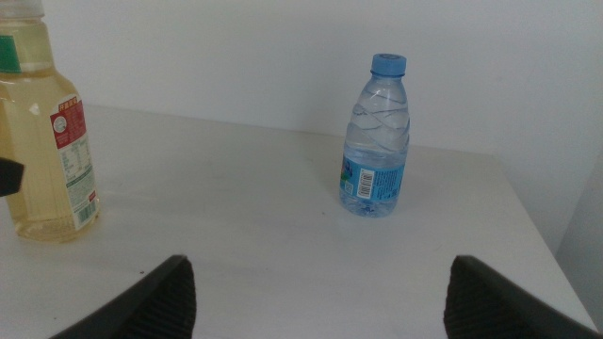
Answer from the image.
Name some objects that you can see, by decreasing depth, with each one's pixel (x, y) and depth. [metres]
clear plastic water bottle: [376, 145], 0.422 m
yellow liquid bottle: [42, 125], 0.331 m

